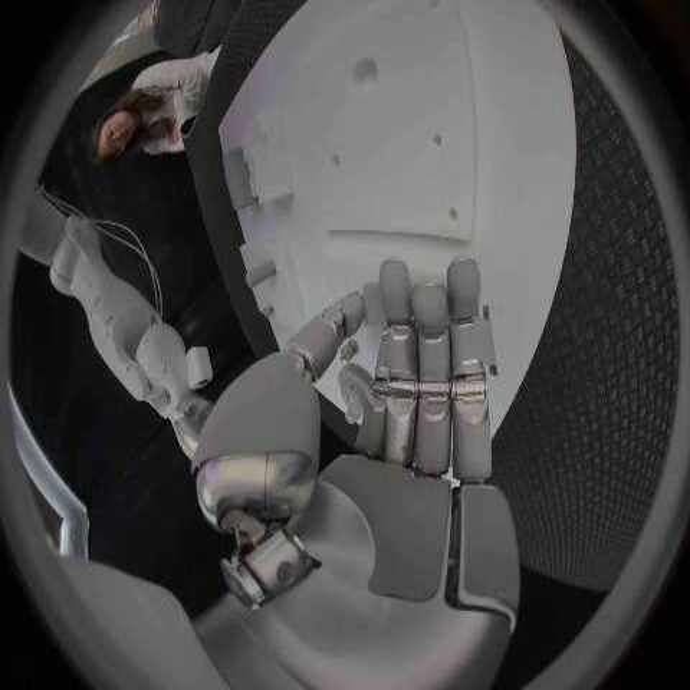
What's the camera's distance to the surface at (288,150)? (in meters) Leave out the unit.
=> 0.137
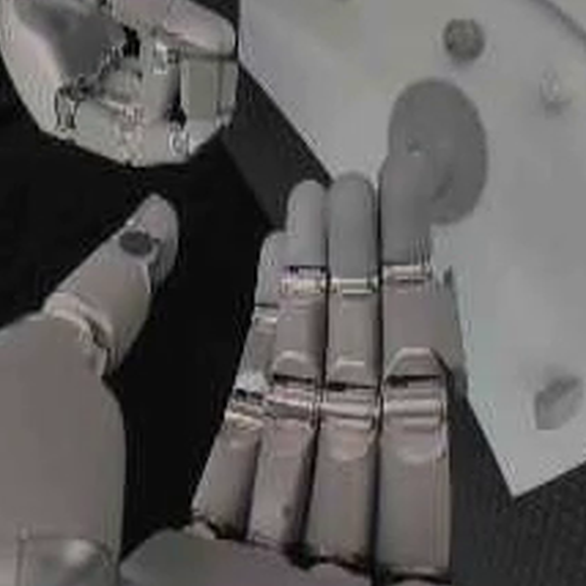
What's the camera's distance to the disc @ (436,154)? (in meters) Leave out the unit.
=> 0.183
